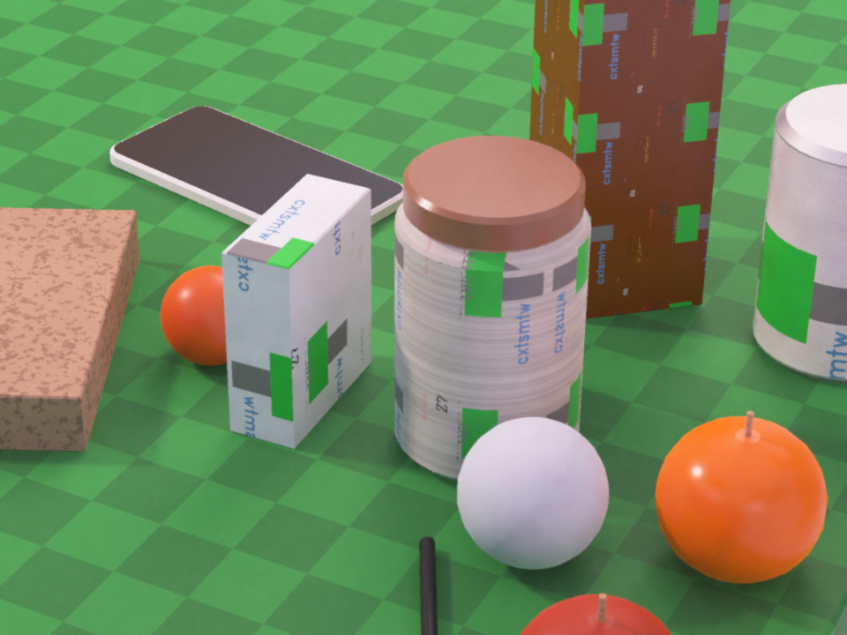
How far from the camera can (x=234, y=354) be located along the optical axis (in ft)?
2.75

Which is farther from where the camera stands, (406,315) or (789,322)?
(789,322)

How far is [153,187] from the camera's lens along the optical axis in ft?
3.41

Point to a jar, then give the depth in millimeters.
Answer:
[487,294], 777 millimeters

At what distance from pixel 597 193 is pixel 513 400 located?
13.7 centimetres

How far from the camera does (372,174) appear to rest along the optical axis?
40.74 inches

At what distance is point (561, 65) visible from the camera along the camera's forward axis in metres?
0.90

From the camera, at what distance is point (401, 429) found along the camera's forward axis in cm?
83.9

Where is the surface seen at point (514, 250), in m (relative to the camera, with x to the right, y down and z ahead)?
(0.034, -0.025, 0.773)

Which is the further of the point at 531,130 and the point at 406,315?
the point at 531,130

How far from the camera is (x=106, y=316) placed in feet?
2.92

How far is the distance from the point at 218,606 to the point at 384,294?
22.8cm

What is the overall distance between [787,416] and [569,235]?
15.0 cm

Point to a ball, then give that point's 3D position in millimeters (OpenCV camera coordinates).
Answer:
(533,493), at (40, 63, 753)

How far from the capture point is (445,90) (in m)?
1.13

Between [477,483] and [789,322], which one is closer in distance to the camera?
[477,483]

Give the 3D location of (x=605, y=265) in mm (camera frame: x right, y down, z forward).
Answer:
(81, -23, 924)

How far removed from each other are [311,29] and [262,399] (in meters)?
0.41

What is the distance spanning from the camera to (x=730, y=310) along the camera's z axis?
94.6 centimetres
